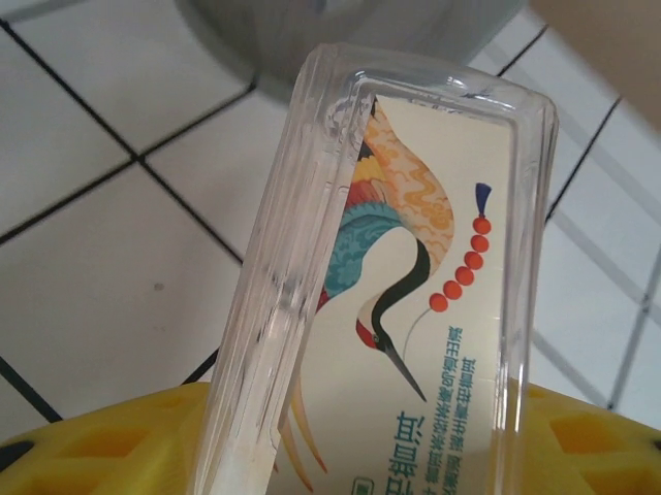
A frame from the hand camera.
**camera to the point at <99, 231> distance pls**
0.189 m

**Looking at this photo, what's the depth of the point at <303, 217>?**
0.074 m

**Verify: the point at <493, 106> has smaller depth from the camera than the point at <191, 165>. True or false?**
true

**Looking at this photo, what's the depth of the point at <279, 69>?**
0.224 m

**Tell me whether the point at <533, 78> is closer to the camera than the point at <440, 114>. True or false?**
false

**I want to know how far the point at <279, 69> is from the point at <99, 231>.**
0.125 m

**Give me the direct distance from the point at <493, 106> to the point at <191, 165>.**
0.176 m

